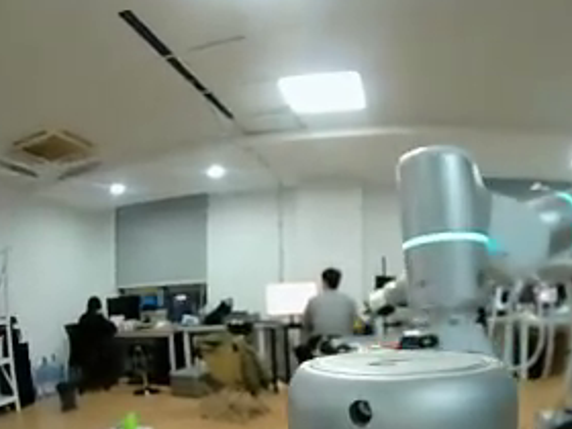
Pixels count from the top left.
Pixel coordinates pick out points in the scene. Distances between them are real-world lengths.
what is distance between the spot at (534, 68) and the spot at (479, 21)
2.4 feet.

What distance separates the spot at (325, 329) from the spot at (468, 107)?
7.8 feet.

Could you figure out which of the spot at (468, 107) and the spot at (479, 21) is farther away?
The spot at (468, 107).

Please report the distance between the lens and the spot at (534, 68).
8.6 feet.

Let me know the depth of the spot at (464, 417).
0.2 feet.

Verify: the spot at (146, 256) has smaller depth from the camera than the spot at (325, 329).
No.

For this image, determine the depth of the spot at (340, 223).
16.6 feet.

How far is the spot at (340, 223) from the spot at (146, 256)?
8.8 feet.

